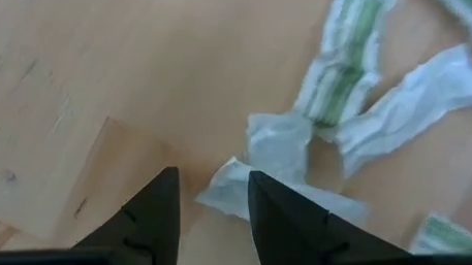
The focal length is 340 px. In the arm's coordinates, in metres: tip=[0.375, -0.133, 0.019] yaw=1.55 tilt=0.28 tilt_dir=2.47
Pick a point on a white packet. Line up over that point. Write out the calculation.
White packet: at (242, 190)
Spot straight below the gripper: (215, 179)
Offset right in the image ≈ 0.009 m
Offset up in the image ≈ -0.004 m
Image right, in the arm's axes = (cos(yaw), sin(yaw)) = (cos(1.55), sin(1.55)) = (0.021, 1.000)
Image up, in the arm's axes = (-sin(yaw), cos(yaw)) = (-1.000, 0.021)
Move = offset right * image right + offset up * image up = 0.009 * (0.021, 1.000) + (-0.004) * (-1.000, 0.021) = (0.004, 0.009) m
New position = tip + move = (0.375, -0.133) + (0.004, 0.009) = (0.379, -0.124) m
Length of the move = sqrt(0.004^2 + 0.009^2) = 0.010 m
Lined up before moving (within 0.02 m)? 0.010 < 0.02, so yes
